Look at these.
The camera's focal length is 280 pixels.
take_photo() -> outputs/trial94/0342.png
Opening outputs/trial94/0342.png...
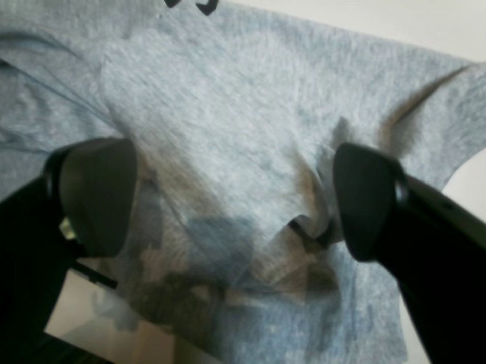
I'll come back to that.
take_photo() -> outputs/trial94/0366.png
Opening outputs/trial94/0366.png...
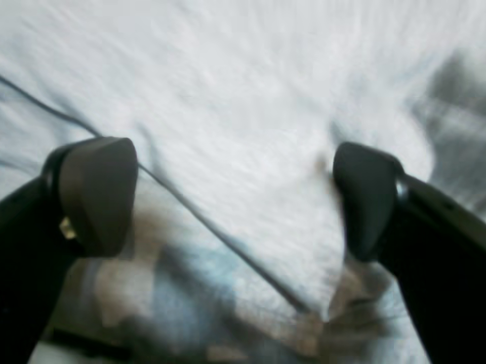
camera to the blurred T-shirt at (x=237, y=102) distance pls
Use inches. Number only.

5.1

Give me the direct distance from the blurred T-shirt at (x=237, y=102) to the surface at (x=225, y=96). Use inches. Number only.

0.2

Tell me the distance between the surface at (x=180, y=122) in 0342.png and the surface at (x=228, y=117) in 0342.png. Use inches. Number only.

1.2

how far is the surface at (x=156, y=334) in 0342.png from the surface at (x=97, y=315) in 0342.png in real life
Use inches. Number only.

1.8

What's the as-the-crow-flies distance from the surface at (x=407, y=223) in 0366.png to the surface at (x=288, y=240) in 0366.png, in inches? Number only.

2.5

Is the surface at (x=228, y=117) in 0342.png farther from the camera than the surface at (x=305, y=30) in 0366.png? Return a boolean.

True

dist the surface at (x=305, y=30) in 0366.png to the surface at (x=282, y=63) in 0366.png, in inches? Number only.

0.8

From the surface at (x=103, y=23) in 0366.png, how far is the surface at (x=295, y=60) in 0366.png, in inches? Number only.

3.6

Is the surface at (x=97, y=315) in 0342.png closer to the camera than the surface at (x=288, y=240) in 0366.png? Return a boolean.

False

